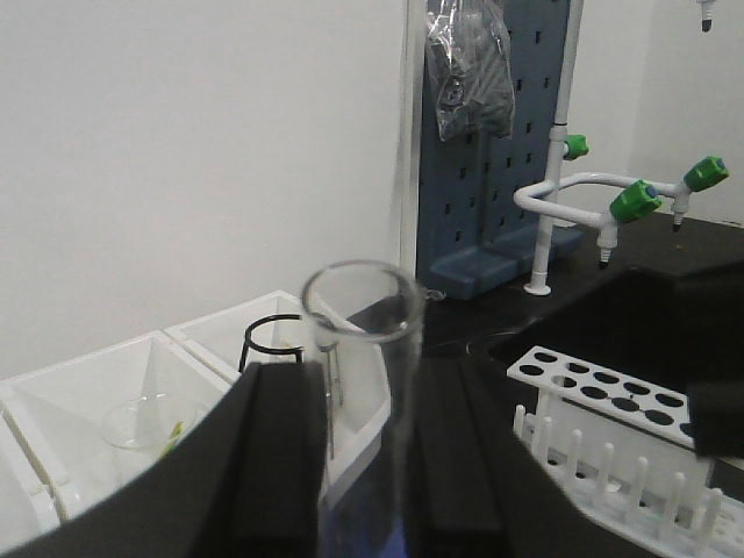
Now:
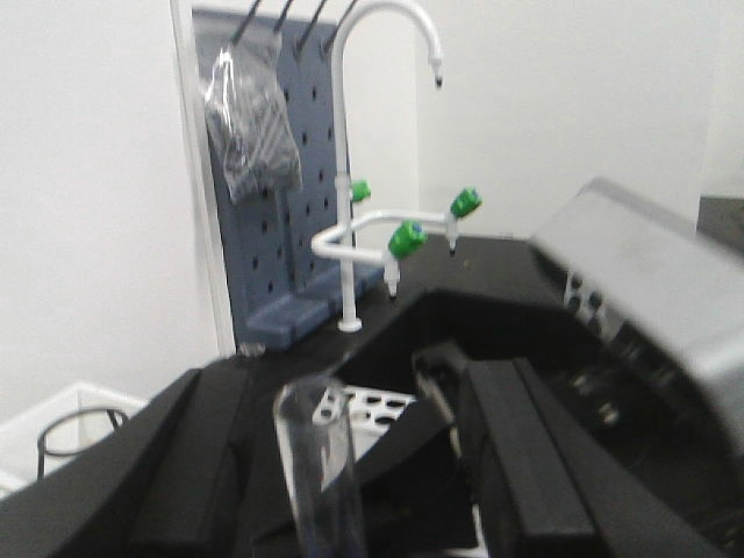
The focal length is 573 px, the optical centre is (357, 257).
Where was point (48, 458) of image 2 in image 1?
[250, 351]
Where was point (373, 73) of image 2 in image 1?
[605, 21]
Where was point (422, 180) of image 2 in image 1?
[637, 149]
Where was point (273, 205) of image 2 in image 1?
[475, 152]
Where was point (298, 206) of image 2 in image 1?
[499, 157]
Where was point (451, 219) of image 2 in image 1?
[685, 189]
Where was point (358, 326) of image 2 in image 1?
[547, 290]
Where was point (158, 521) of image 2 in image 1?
on the gripper
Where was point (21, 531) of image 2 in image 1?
on the gripper
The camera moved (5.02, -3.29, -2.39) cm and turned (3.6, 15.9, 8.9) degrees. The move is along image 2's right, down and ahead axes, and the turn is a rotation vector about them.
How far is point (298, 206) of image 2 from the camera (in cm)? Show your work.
Match in image 1: (499, 157)
Lens distortion: small
Without the rotation = (499, 157) rotated by (-3.6, -15.9, -8.9) degrees = (323, 188)
Parallax in x = 323 - 298 = 25 px
Pixels from centre = 323 - 357 = -34 px
Depth = (focal length · move right - pixels from centre · move ahead) / parallax = (573 · 5.02 - (-34) · (-2.39)) / 25 = (2876.46 - 81.26) / 25 = 2795.2 / 25 = 111.8 cm
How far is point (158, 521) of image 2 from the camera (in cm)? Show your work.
Match in image 1: it moves with the camera, so can't triangulate
Estimated depth ≈ 7.8 cm
